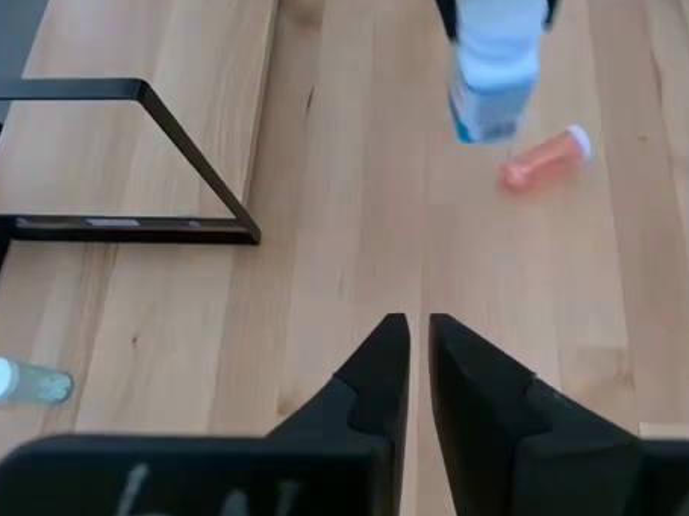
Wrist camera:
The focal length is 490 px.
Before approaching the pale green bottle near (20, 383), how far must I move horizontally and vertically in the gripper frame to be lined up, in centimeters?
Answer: Left 22.4 cm / down 12.1 cm.
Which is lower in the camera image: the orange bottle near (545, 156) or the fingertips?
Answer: The fingertips.
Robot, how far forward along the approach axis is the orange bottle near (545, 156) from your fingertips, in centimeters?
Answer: 28.3 cm.
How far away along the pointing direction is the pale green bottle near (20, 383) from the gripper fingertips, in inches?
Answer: 6.0 in.
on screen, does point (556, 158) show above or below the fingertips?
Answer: Above.
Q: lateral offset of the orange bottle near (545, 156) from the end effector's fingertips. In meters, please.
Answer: Right 0.123 m.
